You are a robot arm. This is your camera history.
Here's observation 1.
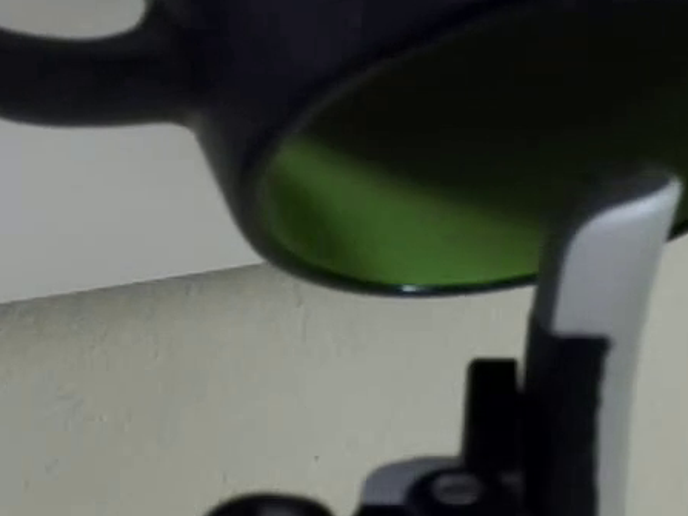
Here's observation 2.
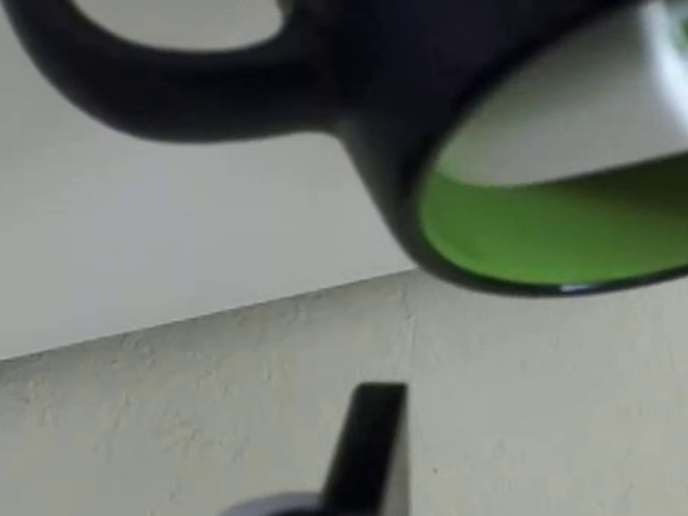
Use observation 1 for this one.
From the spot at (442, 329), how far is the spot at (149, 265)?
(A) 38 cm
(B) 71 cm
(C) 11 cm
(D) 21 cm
C

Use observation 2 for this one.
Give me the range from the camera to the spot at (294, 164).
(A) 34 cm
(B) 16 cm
A

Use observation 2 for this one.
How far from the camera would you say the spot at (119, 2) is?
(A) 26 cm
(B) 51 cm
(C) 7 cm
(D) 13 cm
A

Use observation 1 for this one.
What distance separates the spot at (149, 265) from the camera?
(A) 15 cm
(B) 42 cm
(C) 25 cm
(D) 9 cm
B

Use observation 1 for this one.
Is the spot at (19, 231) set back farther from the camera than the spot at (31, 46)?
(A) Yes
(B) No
A

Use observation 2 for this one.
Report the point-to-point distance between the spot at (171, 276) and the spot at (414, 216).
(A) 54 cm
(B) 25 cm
B

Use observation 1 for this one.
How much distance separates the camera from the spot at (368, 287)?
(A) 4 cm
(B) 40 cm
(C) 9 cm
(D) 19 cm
D

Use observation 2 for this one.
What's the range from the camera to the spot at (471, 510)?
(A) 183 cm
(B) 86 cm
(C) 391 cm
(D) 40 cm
D

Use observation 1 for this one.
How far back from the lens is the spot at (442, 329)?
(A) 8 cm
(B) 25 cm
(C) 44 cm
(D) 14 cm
C

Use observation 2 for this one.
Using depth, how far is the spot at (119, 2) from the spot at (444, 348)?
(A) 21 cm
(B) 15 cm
A

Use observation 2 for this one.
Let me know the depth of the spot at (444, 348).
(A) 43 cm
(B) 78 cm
A

